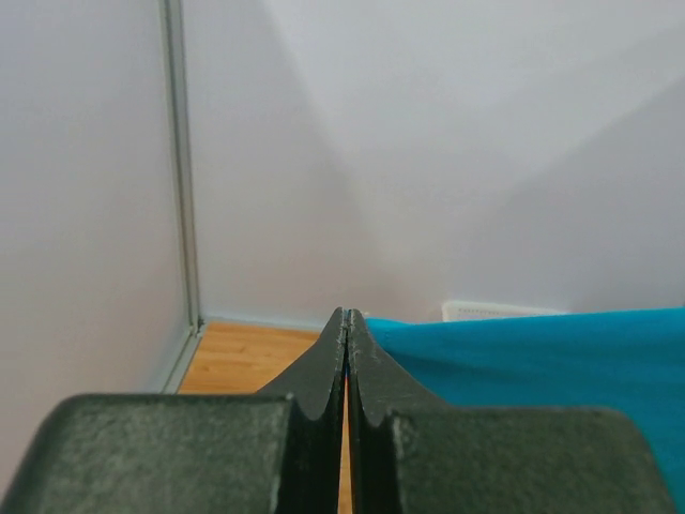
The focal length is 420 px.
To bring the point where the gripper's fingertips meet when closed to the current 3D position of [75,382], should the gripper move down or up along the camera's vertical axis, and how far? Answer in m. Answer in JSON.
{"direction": "down", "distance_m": 0.145}

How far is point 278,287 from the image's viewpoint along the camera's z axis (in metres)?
0.981

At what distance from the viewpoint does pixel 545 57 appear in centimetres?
73.9

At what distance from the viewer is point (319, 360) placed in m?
0.094

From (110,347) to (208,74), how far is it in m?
0.497

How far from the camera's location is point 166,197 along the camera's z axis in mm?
799

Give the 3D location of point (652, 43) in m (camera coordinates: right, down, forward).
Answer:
(0.534, -0.382, 0.729)

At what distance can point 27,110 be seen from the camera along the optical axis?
0.421 metres

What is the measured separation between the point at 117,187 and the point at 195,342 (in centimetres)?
44.4

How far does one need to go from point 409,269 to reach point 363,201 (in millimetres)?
197

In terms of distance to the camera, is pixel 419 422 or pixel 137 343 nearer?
pixel 419 422

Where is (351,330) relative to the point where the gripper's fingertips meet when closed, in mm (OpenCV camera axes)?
(2, -1, -32)

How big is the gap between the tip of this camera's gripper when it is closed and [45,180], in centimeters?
47.2

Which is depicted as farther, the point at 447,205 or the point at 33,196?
the point at 447,205

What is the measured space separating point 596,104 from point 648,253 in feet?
1.264

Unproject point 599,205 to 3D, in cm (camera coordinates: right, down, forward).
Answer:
(53.3, -11.7, 88.2)

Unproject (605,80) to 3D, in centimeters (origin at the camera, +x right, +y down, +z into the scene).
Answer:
(47.0, -33.0, 75.9)

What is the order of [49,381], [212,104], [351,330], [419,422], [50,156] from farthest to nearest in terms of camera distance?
[212,104] > [49,381] > [50,156] > [351,330] > [419,422]

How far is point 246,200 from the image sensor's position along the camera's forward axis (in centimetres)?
87.4

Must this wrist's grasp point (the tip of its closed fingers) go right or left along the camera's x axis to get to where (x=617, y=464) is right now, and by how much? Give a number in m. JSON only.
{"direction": "right", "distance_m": 0.021}

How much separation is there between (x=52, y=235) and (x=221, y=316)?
567 millimetres

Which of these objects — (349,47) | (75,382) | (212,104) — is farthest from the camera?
(212,104)

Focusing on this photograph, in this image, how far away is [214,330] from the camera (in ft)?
3.164

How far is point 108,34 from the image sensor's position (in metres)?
0.547

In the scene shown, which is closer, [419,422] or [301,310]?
[419,422]

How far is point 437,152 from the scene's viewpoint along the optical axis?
2.706 feet

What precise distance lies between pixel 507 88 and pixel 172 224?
700 mm
